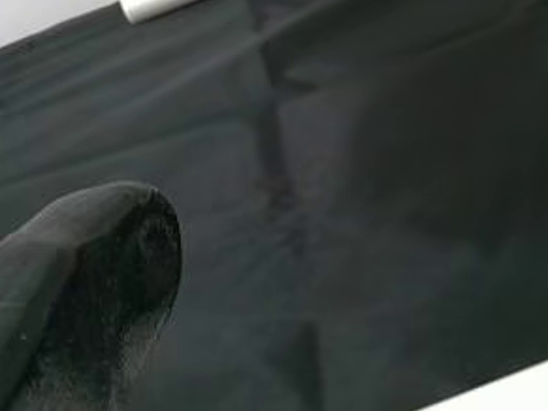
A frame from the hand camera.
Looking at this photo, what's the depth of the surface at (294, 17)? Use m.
~0.539 meters
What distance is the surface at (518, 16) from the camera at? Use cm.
~41.3 centimeters
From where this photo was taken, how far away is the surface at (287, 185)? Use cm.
~37.9 centimeters
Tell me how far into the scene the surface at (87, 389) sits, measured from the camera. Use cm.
~7.8 centimeters
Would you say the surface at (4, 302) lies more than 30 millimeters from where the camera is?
Yes
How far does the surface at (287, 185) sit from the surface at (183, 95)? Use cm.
~16.2 centimeters
